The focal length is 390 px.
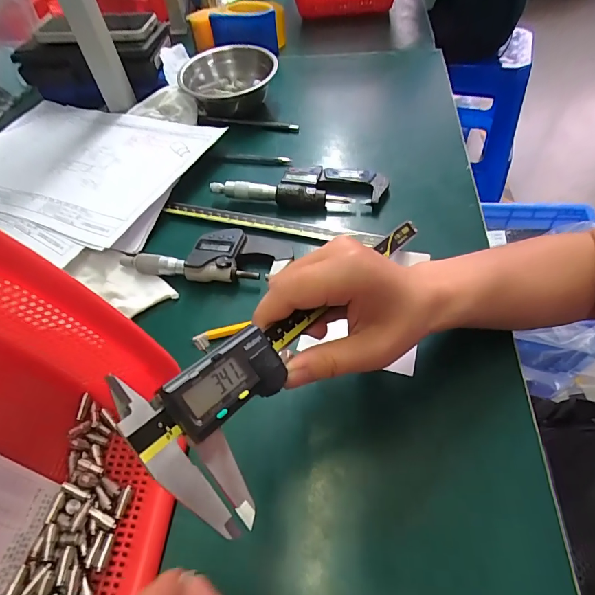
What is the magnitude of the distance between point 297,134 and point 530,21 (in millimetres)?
1720

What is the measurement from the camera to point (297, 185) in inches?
15.87

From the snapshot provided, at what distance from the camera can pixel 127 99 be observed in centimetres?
52.6

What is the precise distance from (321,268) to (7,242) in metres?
0.150

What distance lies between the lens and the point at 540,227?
82.8cm

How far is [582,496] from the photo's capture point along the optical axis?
0.976 ft

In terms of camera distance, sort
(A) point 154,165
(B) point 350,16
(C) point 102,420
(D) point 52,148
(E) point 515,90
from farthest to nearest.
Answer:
(E) point 515,90 > (B) point 350,16 > (D) point 52,148 > (A) point 154,165 > (C) point 102,420

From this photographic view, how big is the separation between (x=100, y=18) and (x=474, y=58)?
1.012 meters

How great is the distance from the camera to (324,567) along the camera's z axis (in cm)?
22.7

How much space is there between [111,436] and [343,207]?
291 mm

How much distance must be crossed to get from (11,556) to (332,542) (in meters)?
0.181

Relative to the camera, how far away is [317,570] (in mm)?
227

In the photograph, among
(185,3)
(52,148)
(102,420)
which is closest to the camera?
(102,420)

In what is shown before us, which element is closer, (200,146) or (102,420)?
(102,420)

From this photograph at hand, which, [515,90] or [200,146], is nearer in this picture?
[200,146]

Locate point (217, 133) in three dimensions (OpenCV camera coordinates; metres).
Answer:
(-0.094, -0.193, 0.463)

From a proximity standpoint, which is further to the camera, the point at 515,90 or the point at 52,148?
the point at 515,90

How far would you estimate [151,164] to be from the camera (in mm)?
446

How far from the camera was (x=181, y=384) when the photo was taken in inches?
6.58

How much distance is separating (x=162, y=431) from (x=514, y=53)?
1.330 metres

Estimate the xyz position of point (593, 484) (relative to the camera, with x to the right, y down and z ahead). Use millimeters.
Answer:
(229, 144, 303)

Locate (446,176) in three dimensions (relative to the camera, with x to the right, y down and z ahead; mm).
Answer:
(158, -128, 415)

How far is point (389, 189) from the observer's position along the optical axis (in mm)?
402
